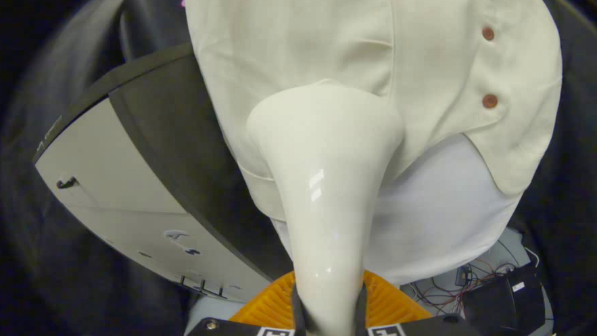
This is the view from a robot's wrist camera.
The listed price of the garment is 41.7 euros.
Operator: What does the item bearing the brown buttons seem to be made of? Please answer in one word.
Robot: Fabric
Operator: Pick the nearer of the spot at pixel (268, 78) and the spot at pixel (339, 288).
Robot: It looks like the spot at pixel (339, 288) is nearer.
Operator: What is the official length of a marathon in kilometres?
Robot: The official length of a marathon is 42.195 kilometres.
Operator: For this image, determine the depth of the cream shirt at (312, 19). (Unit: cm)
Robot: I'd estimate 13.2 centimeters.
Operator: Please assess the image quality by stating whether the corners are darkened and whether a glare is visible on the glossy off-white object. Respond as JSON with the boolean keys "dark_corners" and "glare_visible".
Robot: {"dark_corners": true, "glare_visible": true}
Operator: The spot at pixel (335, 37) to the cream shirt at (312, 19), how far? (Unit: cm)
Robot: The distance is about 2.5 centimeters.
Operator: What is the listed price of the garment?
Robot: The listed price of the garment is 41.7 euros.
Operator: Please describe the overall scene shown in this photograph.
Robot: A glossy, off-white, tapering object extends from the bottom of the view towards a cream garment with brown buttons. A white fabric lies beneath the garment, and a grey and black panel-like object stands to the left. Dark material surrounds the scene, with orange ridged parts at the bottom edge and loose cables at the lower right.
